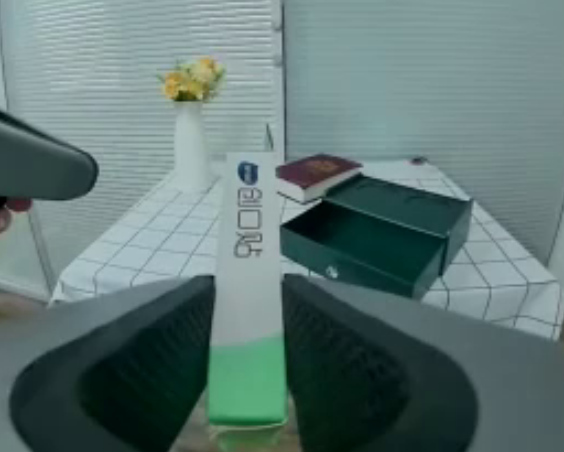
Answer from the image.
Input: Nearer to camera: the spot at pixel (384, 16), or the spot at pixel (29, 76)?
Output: The spot at pixel (384, 16).
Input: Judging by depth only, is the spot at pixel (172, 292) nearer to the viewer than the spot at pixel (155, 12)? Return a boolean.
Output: True
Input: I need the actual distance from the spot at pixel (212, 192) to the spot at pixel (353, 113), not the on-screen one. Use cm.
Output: Approx. 50.9 centimetres.
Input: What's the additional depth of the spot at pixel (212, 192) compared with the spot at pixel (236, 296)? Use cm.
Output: Approx. 72.0 centimetres.
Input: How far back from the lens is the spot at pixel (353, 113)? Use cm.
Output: Approx. 99.5 centimetres.
